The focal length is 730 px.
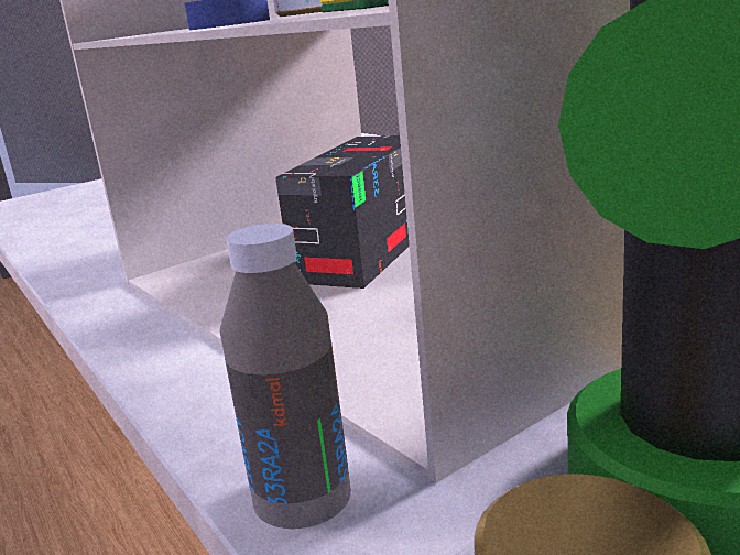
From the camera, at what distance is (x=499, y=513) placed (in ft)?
0.964

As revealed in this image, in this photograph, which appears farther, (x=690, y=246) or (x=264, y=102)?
(x=264, y=102)

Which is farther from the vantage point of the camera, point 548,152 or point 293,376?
point 548,152

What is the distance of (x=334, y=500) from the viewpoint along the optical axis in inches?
13.85

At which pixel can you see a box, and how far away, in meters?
(347, 211), 0.594 meters

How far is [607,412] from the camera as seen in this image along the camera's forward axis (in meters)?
0.354

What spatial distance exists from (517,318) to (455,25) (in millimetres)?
152

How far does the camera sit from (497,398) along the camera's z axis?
386 millimetres

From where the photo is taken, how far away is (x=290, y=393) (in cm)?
32.2

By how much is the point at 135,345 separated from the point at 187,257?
0.182m

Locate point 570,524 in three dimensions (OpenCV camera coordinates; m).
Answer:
(0.078, 0.096, 0.285)

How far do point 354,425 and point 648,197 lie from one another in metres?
0.219

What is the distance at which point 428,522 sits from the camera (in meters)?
0.344

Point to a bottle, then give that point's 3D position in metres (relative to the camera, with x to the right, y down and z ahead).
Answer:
(283, 382), at (-0.038, 0.047, 0.320)

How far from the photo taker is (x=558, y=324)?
40.5 centimetres

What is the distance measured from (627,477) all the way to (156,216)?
52.3 cm

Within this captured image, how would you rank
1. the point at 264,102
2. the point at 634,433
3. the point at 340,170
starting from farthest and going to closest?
1. the point at 264,102
2. the point at 340,170
3. the point at 634,433

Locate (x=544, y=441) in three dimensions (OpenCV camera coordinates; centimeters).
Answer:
(9.4, 8.8, 39.7)

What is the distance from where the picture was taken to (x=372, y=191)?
61.8cm
